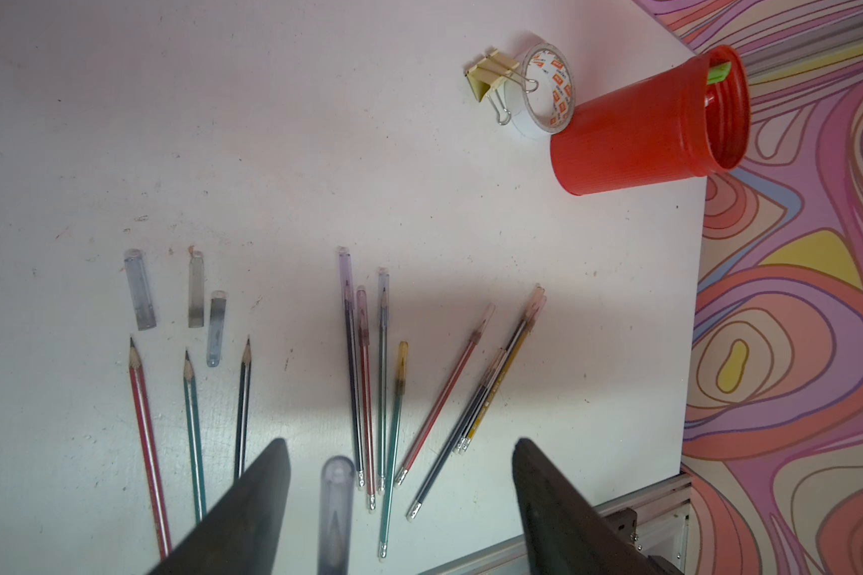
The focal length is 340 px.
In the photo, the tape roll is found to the right of the gripper.
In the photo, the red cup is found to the right of the gripper.
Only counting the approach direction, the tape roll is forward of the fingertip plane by 15 inches.
